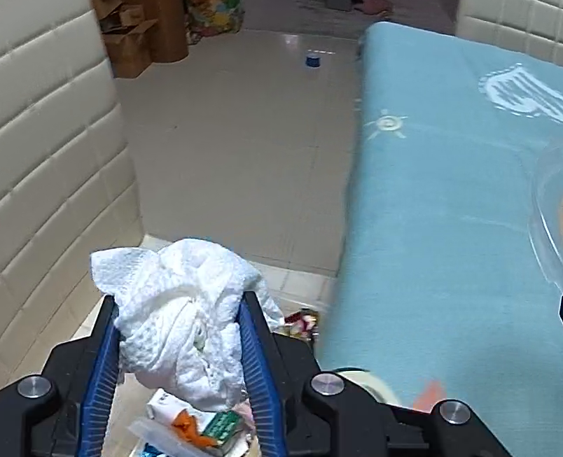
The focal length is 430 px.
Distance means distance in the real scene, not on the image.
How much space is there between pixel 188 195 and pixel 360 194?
1165 millimetres

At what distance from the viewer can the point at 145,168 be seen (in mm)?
1513

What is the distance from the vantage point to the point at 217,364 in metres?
0.111

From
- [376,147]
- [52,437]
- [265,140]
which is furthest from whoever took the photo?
[265,140]

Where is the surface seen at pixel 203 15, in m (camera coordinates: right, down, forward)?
(-0.418, -1.261, 2.304)

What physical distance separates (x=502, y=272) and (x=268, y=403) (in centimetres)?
23.9

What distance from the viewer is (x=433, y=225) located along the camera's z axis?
0.961ft

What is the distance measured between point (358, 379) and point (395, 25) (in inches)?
21.28

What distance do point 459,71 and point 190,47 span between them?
7.000 ft

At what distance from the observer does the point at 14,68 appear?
335 millimetres

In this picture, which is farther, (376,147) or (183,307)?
(376,147)

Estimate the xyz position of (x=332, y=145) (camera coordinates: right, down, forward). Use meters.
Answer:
(0.203, -0.314, 1.651)

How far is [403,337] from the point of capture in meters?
0.230

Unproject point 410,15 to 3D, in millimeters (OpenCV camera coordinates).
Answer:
(1063, -1556, 2897)

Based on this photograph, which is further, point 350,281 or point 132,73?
point 132,73

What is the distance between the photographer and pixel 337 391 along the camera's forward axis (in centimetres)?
8.0

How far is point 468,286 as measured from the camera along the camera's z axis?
256mm

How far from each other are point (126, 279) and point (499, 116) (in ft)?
1.386

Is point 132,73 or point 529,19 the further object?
point 132,73

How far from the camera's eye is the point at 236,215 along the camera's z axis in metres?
1.371

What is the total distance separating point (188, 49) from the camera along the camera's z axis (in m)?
2.225

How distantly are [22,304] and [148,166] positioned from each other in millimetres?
1166

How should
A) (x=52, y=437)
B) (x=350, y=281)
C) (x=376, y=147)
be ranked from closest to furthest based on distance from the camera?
(x=52, y=437) → (x=350, y=281) → (x=376, y=147)
